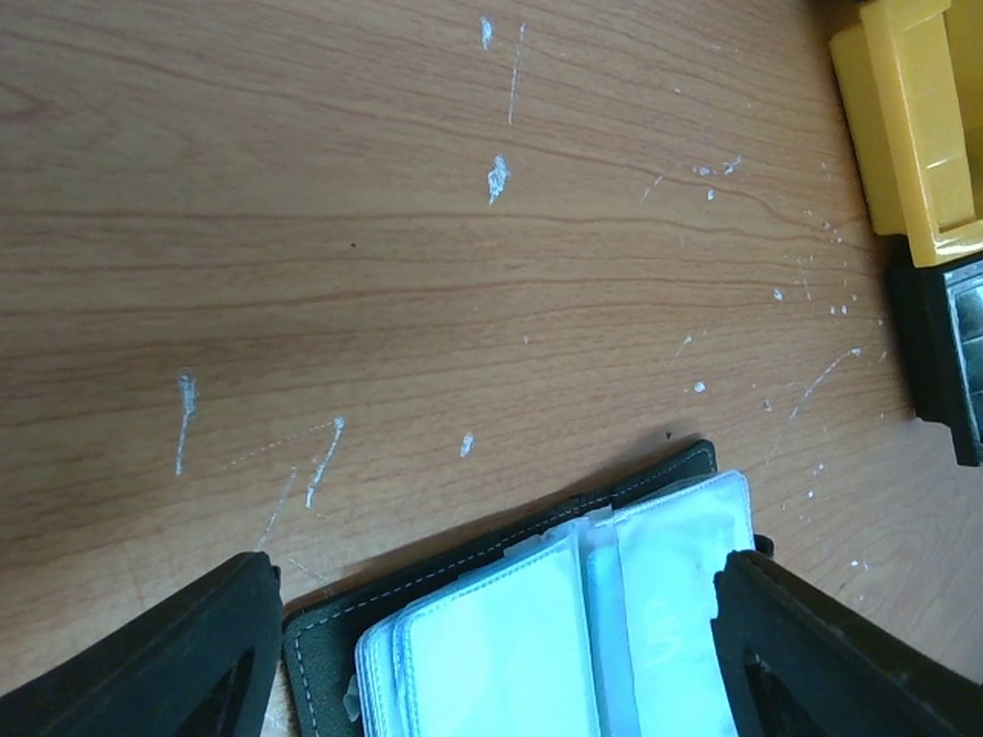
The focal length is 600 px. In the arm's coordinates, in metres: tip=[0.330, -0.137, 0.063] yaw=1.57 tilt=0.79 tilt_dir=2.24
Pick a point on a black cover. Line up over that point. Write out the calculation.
Black cover: at (323, 633)
Spot straight below the gripper: (352, 529)
Offset right in the picture ≈ -0.008 m
Offset up in the picture ≈ -0.021 m
Picture right, in the arm's axes = (cos(yaw), sin(yaw)) = (cos(1.57), sin(1.57)) = (0.001, 1.000)
Picture up, in the arm's axes = (-sin(yaw), cos(yaw)) = (-1.000, 0.001)
Move = offset right · picture right + offset up · picture up = -0.008 · (0.001, 1.000) + (-0.021) · (-1.000, 0.001) = (0.021, -0.008) m
Goal = tip + move = (0.330, -0.137) + (0.021, -0.008) = (0.351, -0.145) m
Length of the move = √(0.021² + (-0.008)²) = 0.022 m
Lined up before moving (within 0.02 m)? 0.022 ≥ 0.02, so no
